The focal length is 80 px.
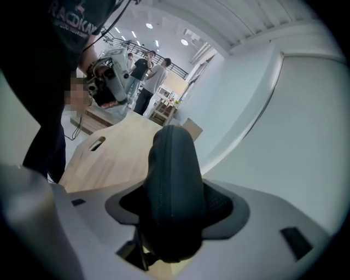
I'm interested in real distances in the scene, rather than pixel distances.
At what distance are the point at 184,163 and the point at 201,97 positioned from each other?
1.587 meters

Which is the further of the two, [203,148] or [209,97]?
[209,97]

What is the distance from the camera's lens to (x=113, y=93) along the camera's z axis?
14.2 centimetres

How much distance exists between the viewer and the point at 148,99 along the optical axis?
1616 millimetres

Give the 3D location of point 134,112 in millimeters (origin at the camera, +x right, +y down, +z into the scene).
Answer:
(-452, -280, 856)

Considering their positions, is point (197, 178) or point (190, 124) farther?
point (190, 124)

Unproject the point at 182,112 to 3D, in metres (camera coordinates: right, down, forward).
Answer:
(0.198, -0.607, 1.957)

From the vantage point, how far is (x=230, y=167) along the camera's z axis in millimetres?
622

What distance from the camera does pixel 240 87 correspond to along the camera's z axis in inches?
25.50

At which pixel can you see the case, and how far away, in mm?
[172, 186], 70 mm

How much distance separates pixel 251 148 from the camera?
537 mm

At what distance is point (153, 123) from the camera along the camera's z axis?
0.922 metres

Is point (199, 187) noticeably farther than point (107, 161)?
No

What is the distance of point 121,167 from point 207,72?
2561 mm

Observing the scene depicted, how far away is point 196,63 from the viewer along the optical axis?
3.792 m

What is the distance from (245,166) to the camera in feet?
1.695

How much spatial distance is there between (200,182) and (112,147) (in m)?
0.414

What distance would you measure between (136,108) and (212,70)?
1.938 m
